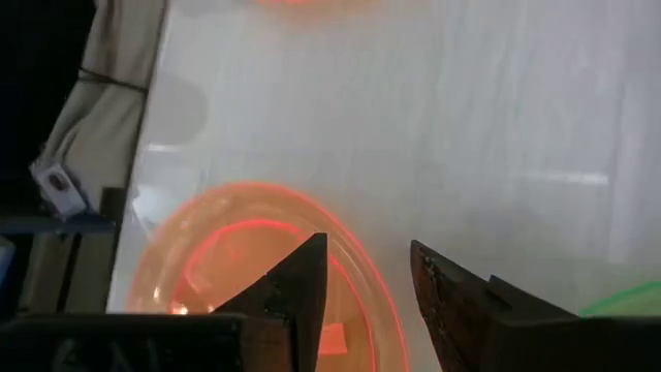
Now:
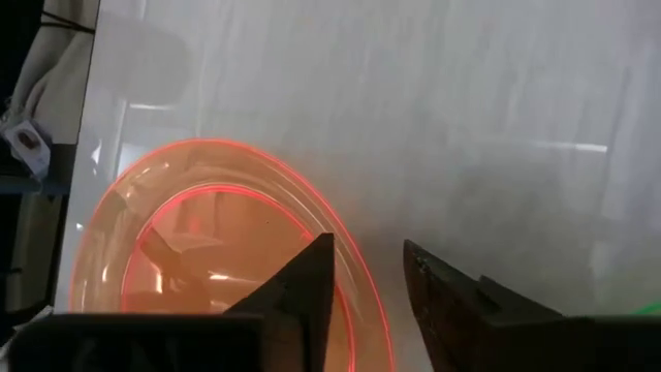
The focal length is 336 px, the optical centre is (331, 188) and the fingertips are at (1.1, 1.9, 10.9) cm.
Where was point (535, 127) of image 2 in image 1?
[528, 160]
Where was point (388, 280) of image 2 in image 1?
[402, 292]
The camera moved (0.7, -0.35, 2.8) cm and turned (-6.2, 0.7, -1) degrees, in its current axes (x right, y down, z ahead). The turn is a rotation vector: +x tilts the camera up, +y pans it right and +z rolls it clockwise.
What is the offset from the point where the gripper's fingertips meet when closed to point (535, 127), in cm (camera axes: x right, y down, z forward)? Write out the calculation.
In image 1: (528, 160)
Lens distortion: small
With the camera's turn undone = (528, 160) rotated by (6.2, -0.7, 1) degrees = (526, 127)
Disparity in x = 526 - 535 = -9 px, too small to triangulate
Estimated depth ≈ 9.9 cm
Right of the camera = (x - centre x) * depth / focal length = (535 - 331) * 9.9 / 336 = 6.0 cm
Down from the camera = (y - centre y) * depth / focal length = (127 - 188) * 9.9 / 336 = -1.8 cm
Offset = (right, down, depth) - fingertips = (6.0, -1.8, 9.9) - (1.1, 1.9, 10.9) = (4.9, -3.7, -1.0) cm
Between the fingers? no
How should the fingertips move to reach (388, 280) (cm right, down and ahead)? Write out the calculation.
In image 1: (402, 292)
Lens distortion: small
With the camera's turn undone = (402, 292) rotated by (6.2, -0.7, 1) degrees = (394, 254)
Disparity in y = 254 - 280 = -26 px
Pixels from centre = 254 - 188 = 66 px
Depth = (focal length * move down - pixels from centre * move ahead) / disparity = (336 * (-0.35) - 66 * 2.8) / (-26) = (-117.6 - 184.8) / (-26) = -302.4 / (-26) = 11.6 cm
Right of the camera = (x - centre x) * depth / focal length = (388 - 331) * 11.6 / 336 = 2.0 cm
Down from the camera = (y - centre y) * depth / focal length = (280 - 188) * 11.6 / 336 = 3.2 cm
Offset = (right, down, depth) - fingertips = (2.0, 3.2, 11.6) - (1.1, 1.9, 10.9) = (0.9, 1.3, 0.7) cm
Between the fingers? maybe
